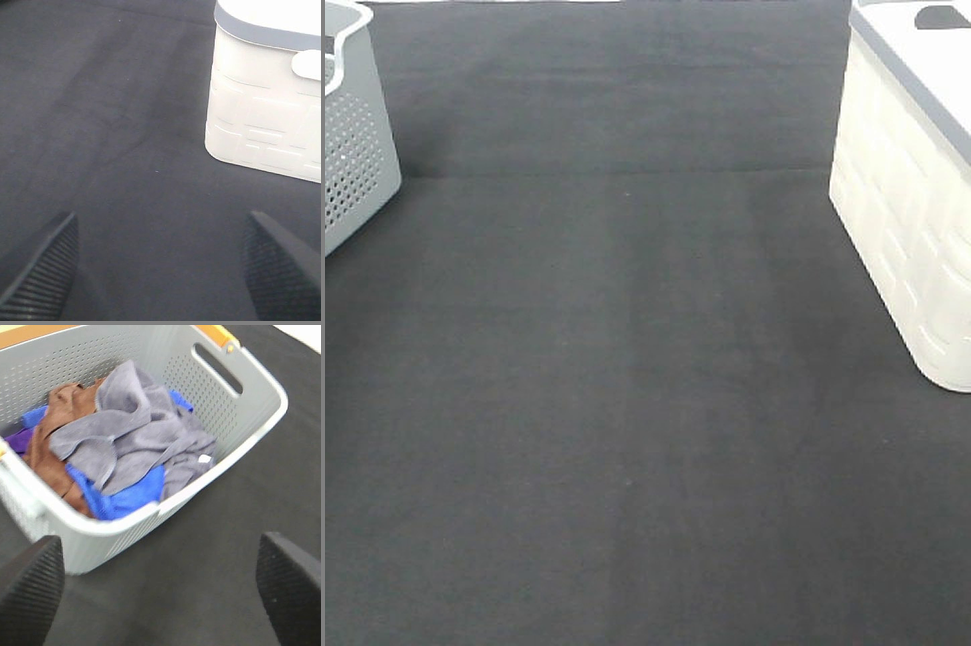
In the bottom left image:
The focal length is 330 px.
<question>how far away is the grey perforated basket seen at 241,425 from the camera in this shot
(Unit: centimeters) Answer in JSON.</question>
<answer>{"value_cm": 54.0}</answer>
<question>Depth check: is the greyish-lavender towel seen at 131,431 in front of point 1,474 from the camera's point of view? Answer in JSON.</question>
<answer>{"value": false}</answer>
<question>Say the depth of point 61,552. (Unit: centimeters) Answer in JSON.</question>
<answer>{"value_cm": 12.2}</answer>
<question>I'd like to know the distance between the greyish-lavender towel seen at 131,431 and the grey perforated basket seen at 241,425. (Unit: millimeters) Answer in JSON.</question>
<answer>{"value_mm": 191}</answer>
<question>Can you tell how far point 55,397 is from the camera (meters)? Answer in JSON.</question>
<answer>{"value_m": 0.478}</answer>
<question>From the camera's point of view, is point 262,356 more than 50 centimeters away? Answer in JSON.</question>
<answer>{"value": true}</answer>
